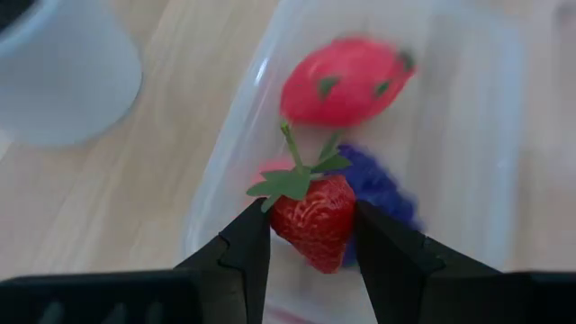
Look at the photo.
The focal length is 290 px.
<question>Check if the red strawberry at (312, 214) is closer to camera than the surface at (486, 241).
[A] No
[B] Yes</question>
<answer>[B] Yes</answer>
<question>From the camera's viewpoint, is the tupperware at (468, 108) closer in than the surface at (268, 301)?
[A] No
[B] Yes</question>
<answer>[A] No</answer>
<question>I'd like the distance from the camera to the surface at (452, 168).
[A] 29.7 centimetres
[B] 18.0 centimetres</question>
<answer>[B] 18.0 centimetres</answer>
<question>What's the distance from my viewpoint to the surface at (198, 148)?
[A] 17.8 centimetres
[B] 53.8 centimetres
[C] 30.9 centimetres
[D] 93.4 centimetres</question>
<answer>[A] 17.8 centimetres</answer>
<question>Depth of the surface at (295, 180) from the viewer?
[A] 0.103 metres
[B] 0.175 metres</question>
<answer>[A] 0.103 metres</answer>
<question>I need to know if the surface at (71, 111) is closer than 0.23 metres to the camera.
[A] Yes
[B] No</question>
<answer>[A] Yes</answer>
